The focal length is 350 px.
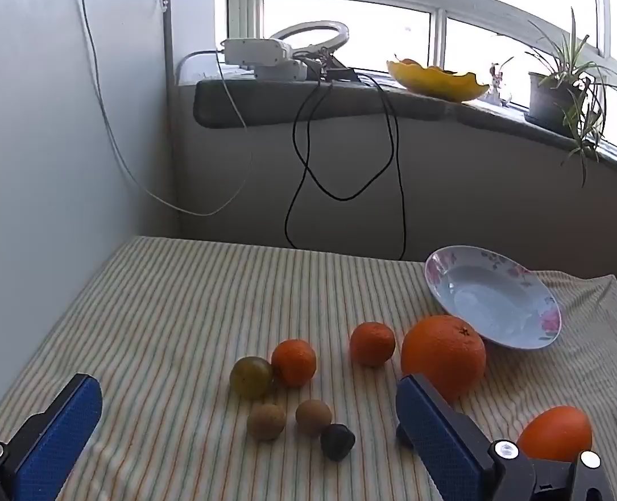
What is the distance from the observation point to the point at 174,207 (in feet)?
1.991

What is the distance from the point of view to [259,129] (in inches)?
21.70

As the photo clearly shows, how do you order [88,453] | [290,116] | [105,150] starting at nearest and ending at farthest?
[88,453] → [105,150] → [290,116]

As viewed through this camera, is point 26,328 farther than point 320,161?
No

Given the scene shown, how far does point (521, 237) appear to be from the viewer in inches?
25.27

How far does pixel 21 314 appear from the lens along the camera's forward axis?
231 mm

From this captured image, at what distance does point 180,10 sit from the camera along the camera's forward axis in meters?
0.486

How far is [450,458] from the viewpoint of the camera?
0.235 feet

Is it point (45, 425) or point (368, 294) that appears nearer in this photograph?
point (45, 425)

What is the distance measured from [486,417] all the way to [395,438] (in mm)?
89

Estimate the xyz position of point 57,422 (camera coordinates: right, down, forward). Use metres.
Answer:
(-0.062, 0.043, 0.063)

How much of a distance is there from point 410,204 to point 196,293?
425mm

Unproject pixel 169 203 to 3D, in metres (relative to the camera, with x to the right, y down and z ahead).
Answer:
(-0.242, -0.087, 0.581)

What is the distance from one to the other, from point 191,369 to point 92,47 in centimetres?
36.5

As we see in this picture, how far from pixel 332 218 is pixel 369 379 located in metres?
0.389

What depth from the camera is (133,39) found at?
0.379 metres

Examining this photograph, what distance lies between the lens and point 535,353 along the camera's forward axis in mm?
313

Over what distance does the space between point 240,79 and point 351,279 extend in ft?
1.220

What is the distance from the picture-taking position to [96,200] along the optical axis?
35.5 cm

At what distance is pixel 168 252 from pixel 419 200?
0.439 meters

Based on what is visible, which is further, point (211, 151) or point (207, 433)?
point (211, 151)

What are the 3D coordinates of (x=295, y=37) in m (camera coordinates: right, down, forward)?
(-0.014, -0.649, 0.925)

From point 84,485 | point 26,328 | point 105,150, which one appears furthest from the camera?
point 105,150
